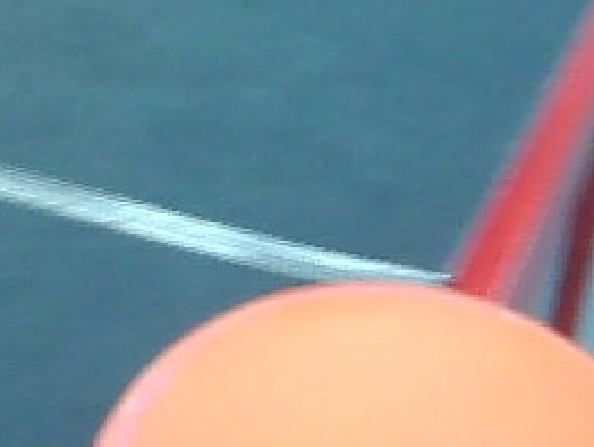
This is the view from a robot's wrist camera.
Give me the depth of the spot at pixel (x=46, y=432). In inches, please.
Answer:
~22.4 inches.
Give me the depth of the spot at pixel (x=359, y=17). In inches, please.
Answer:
~37.0 inches.
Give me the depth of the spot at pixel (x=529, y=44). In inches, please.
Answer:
~35.4 inches.
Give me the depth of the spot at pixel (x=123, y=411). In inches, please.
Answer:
~3.8 inches.
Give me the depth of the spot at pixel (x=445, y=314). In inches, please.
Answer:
~4.2 inches.
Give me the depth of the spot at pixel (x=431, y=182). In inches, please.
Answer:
~29.6 inches.
